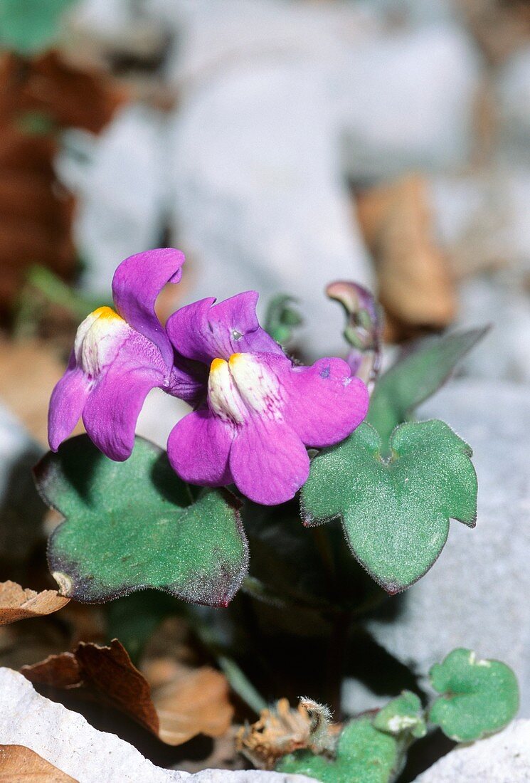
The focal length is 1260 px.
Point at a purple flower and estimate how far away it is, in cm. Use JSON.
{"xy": [255, 404], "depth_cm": 12.2}
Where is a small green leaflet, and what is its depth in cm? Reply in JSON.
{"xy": [138, 527], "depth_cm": 13.2}
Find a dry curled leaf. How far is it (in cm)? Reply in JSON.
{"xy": [136, 695], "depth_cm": 13.4}
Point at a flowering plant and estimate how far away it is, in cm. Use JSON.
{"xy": [262, 491], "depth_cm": 12.0}
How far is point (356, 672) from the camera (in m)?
0.153
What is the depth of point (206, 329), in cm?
12.2
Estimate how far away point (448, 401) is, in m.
0.173
